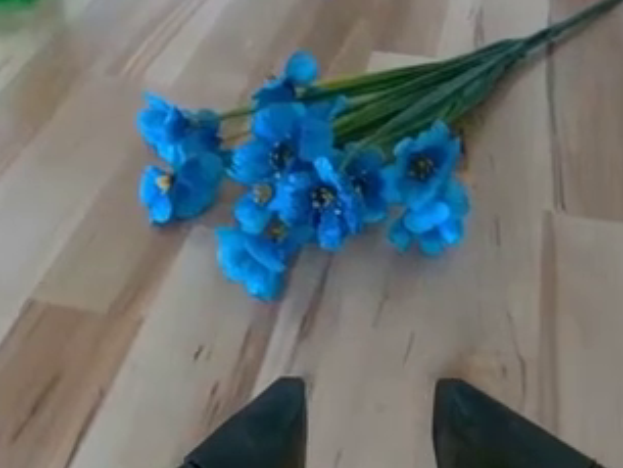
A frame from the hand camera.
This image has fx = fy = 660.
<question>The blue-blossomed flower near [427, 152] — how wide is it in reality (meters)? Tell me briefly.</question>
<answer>About 0.022 m across.</answer>
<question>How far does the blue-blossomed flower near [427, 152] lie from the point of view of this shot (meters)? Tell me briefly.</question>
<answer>The depth is 0.238 m.</answer>
